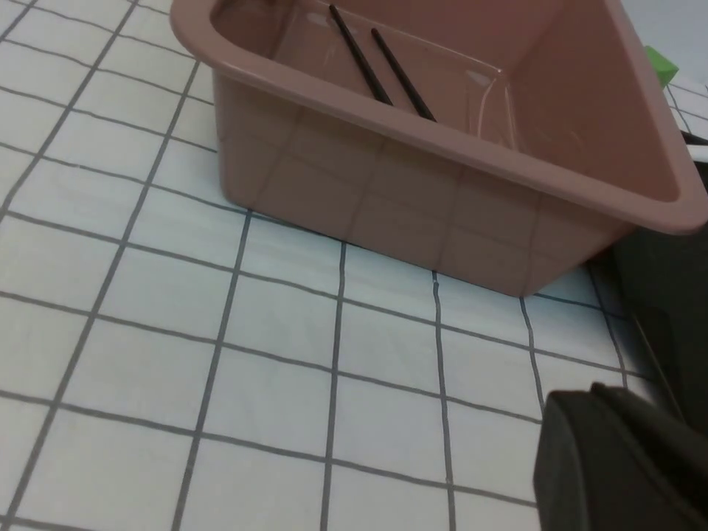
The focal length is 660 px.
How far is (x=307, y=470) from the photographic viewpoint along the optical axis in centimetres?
23.2

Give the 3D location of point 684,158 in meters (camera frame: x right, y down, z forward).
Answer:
(0.145, -0.047, 0.301)

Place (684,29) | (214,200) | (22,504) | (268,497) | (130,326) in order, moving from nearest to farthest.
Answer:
(22,504) < (268,497) < (130,326) < (214,200) < (684,29)

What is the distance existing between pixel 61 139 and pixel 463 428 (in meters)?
0.218

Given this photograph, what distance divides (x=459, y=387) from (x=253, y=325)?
0.297 feet

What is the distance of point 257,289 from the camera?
0.919 feet

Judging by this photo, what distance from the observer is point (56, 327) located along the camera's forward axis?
0.236 metres

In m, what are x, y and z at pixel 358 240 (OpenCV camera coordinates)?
(0.002, -0.012, 0.313)

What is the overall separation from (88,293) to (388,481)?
0.434 ft

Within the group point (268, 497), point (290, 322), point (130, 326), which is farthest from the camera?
point (290, 322)

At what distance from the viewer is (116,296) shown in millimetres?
254

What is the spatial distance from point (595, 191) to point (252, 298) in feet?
0.461

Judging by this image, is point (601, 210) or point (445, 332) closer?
point (601, 210)

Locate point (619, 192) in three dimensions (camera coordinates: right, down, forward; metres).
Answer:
(0.101, -0.028, 0.258)

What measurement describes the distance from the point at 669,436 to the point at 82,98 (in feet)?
1.007

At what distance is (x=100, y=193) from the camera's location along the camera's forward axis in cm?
28.7

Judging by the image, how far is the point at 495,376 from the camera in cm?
29.5

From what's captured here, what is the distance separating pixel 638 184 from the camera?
0.308 meters

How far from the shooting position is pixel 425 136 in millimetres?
240

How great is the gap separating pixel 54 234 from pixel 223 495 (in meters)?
0.126

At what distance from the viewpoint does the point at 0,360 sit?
8.70 inches

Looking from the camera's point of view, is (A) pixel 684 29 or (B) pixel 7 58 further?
(A) pixel 684 29

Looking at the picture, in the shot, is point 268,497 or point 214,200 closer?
point 268,497
